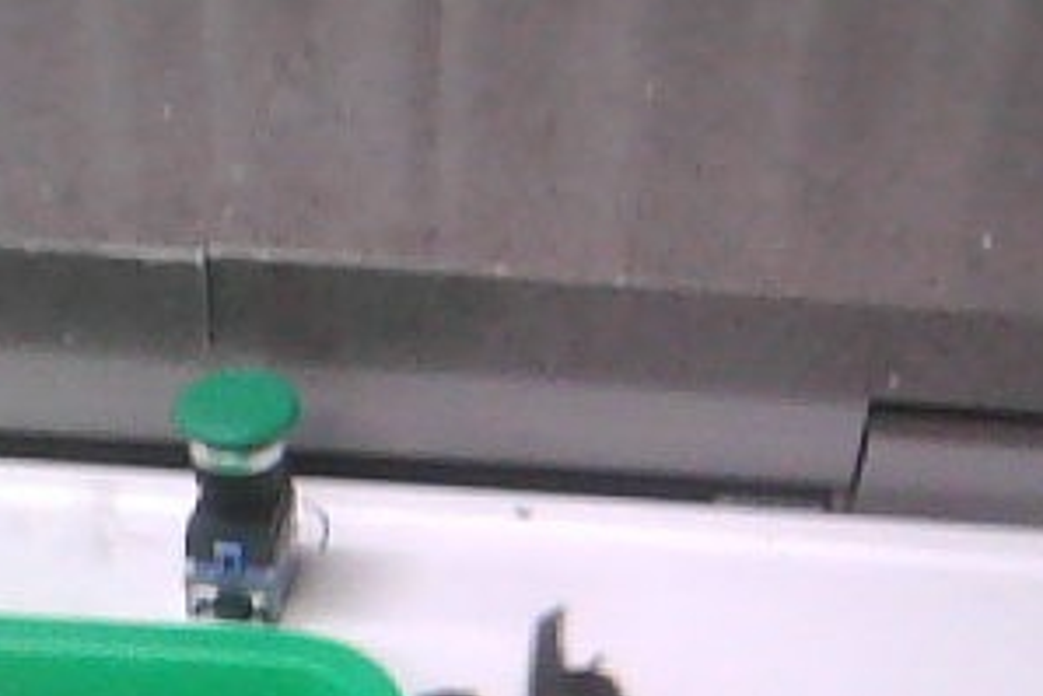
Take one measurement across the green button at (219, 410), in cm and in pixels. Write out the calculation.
Actual size: about 3.6 cm
Edge pixels: (176, 410), (299, 410)
Apparent size = 299 - 176 = 123 px
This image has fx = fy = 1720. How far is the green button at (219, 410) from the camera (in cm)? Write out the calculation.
Distance = focal length * actual size / apparent size = 1720 * 3.6 / 123 = 50.3 cm
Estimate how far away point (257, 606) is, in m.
0.539
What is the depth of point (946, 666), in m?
0.544
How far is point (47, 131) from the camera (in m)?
0.629
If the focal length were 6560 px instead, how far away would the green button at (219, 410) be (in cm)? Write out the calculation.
Distance = focal length * actual size / apparent size = 6560 * 3.6 / 123 = 192.0 cm
